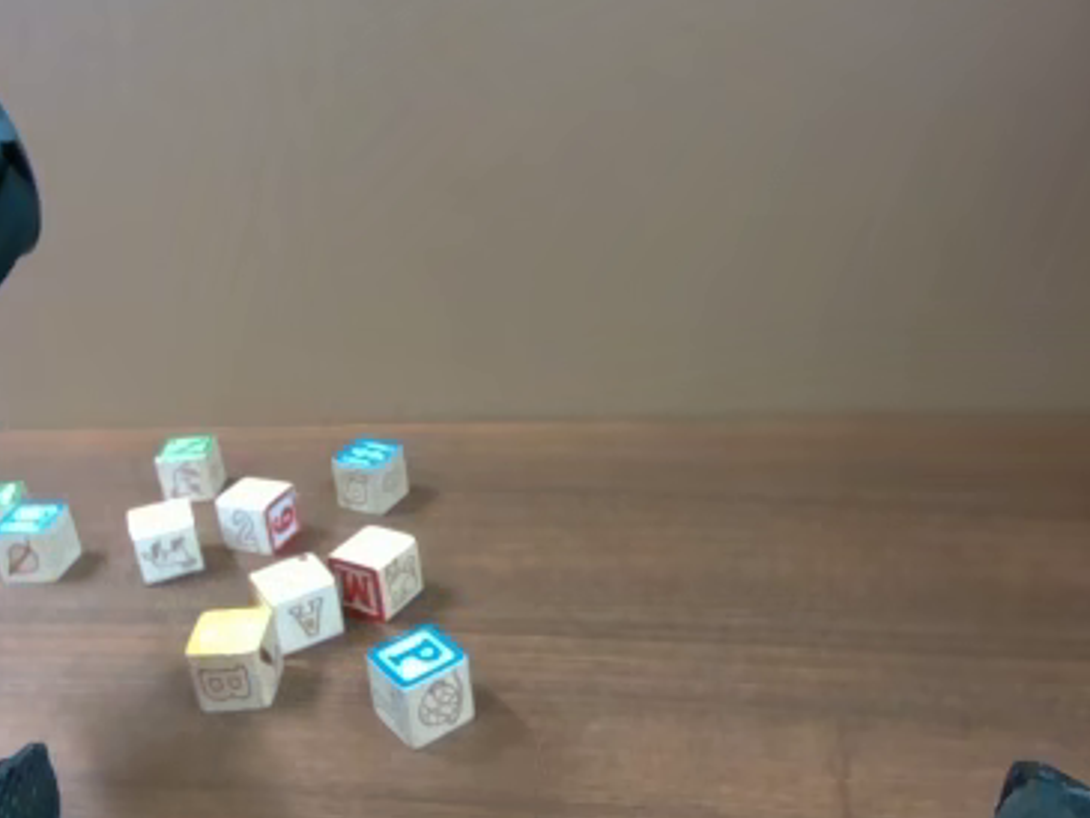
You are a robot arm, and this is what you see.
<question>If the photo is cropped starting at the upper edge, would the pale wooden cube located at (231, 652) be removed before the top cube located at (371, 470)?
A) yes
B) no</question>
<answer>B</answer>
<question>Which side, right or left, should the arm veer to deliberately nudge the white cube located at (291, 586)?
A) right
B) left</question>
<answer>B</answer>
<question>Which way should the camera pan to bring the top cube located at (371, 470) to the centre of the view, left or right?
A) left
B) right</question>
<answer>A</answer>
